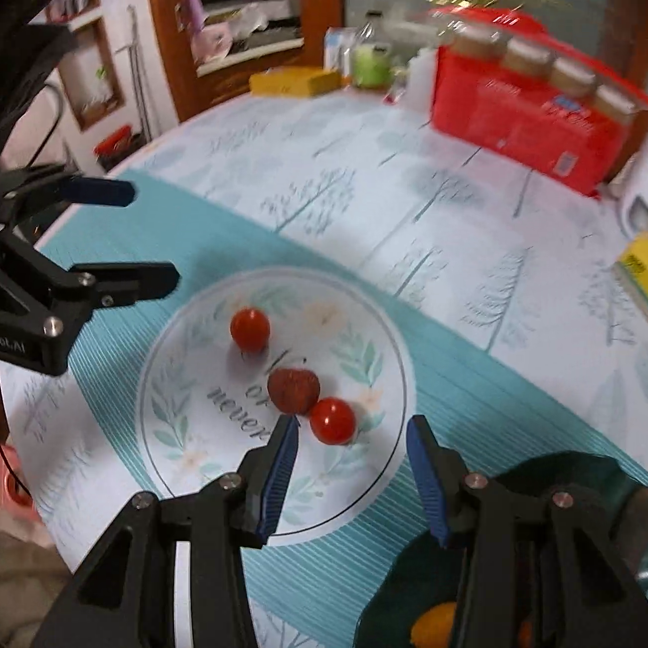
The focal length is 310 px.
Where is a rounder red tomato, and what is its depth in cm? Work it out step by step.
Position in the image: (332, 419)
Endpoints: (309, 421), (355, 421)
Apparent span = 355 - 309 = 46 px
Physical span ≈ 2.6 cm
Distance = focal length * physical span / apparent span = 310 * 2.6 / 46 = 17.5 cm
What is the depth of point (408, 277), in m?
0.237
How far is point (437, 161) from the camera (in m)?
0.328
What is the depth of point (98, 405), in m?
0.183
